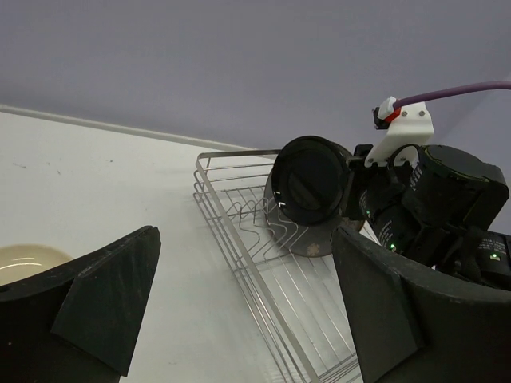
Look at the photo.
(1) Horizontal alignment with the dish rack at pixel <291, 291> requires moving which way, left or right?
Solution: right
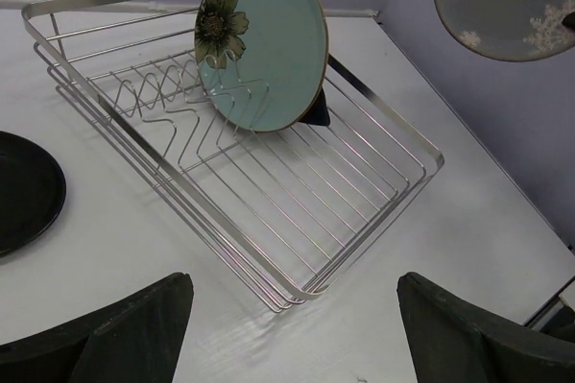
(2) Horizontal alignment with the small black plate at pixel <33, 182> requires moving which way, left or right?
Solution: left
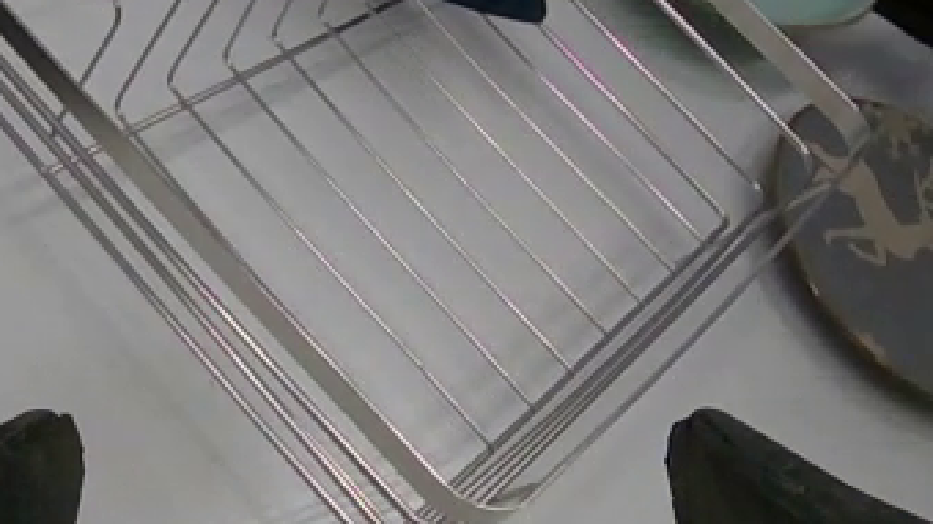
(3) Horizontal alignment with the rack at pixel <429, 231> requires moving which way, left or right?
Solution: right
